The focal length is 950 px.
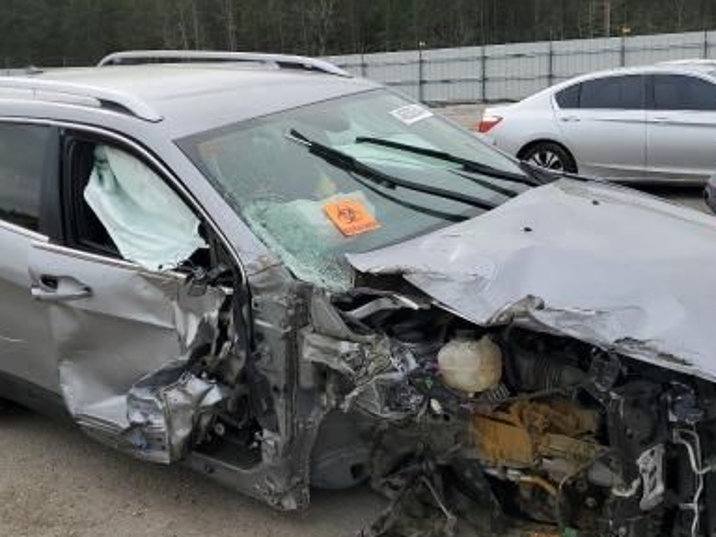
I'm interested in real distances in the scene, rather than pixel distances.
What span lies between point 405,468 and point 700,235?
144 cm

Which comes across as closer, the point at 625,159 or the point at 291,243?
the point at 291,243

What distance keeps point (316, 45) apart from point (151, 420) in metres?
63.3

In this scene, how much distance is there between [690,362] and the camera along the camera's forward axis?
2.75 metres

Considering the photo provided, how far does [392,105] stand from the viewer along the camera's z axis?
472cm

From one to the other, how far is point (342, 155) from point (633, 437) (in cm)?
177

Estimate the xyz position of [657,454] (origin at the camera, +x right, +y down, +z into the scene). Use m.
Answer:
(0.89, 0.55, 2.84)

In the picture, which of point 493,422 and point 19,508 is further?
point 19,508

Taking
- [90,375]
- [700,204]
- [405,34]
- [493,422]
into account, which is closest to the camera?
[493,422]

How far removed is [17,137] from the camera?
423cm

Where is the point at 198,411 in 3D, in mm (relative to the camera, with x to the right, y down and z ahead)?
(-576, 515, 3404)

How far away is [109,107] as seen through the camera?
12.8 feet

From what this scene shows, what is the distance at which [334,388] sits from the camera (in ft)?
10.6

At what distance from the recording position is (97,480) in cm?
418

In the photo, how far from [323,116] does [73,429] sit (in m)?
2.04

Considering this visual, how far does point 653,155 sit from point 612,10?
5503 cm

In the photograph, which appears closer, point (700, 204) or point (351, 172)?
point (351, 172)

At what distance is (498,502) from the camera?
3337 mm

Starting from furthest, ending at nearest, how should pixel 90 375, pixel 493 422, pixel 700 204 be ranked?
pixel 700 204 → pixel 90 375 → pixel 493 422

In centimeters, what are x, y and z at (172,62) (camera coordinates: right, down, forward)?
(-111, -124, 566)

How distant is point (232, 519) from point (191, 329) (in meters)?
0.85

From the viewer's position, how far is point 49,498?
4.04m

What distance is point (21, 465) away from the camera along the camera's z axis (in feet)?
14.4
